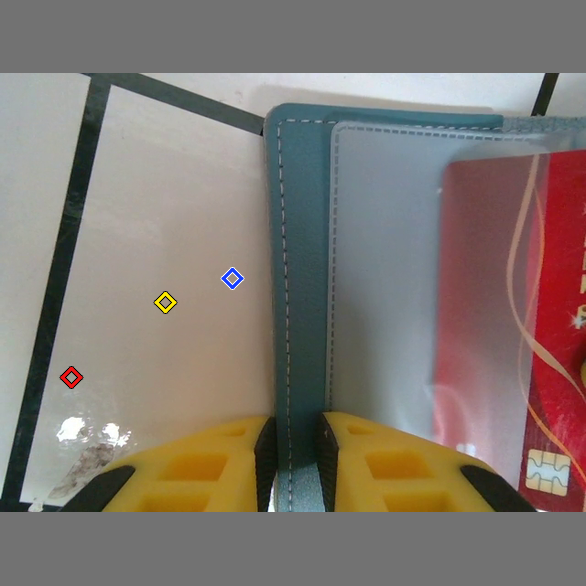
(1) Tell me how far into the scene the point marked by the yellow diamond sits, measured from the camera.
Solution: 8 centimeters
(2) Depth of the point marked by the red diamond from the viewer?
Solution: 8 centimeters
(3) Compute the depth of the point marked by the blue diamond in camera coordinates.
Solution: 8 centimeters
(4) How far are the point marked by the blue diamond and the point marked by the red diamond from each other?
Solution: 4 centimeters
